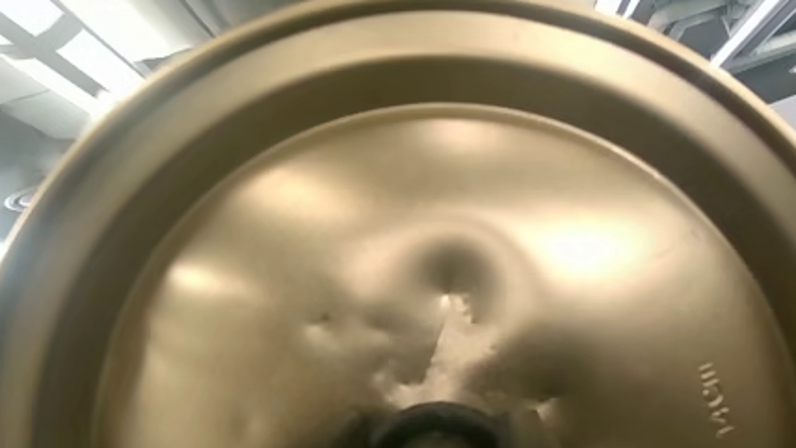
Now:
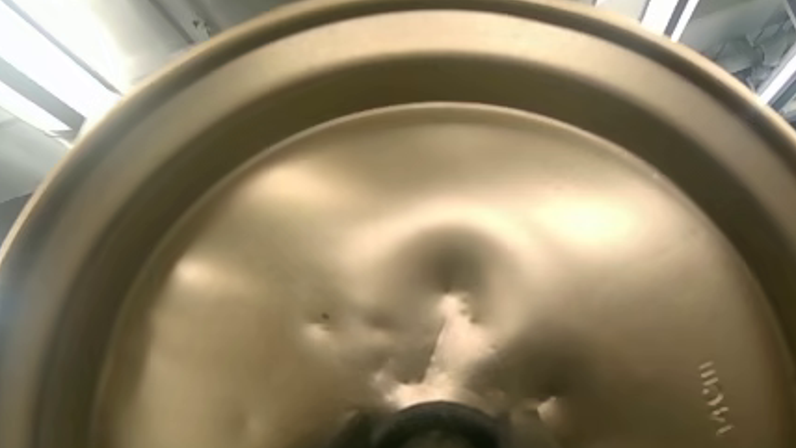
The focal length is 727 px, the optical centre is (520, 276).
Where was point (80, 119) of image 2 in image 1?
[24, 34]
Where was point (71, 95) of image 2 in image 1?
[14, 9]
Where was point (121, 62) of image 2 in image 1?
out of view
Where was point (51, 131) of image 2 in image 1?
out of view
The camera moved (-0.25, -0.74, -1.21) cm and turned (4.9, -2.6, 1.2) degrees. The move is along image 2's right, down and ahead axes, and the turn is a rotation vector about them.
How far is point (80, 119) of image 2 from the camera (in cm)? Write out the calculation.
Same point in image 1: (24, 34)
Lens distortion: too large to triangulate
Depth ≈ 206.1 cm
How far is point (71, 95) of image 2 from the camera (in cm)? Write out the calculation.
Same point in image 1: (14, 9)
Lens distortion: too large to triangulate
Depth ≈ 195.0 cm
